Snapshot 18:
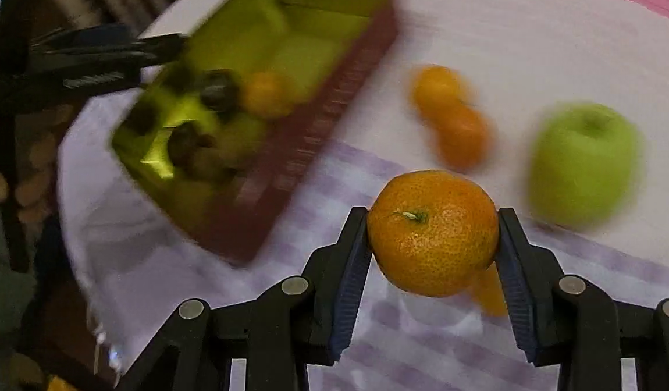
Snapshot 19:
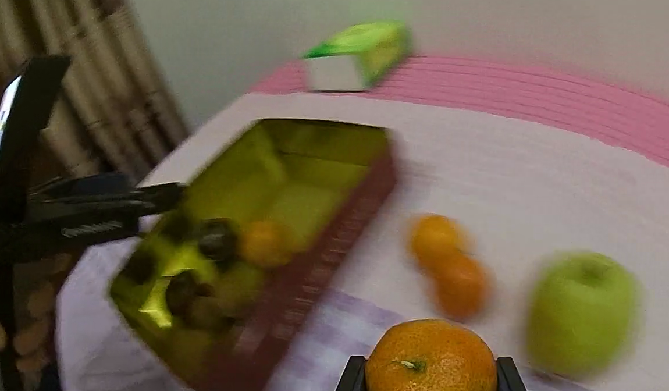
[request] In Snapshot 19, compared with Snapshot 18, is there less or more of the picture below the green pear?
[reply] Less
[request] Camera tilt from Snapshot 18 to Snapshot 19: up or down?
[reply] Up
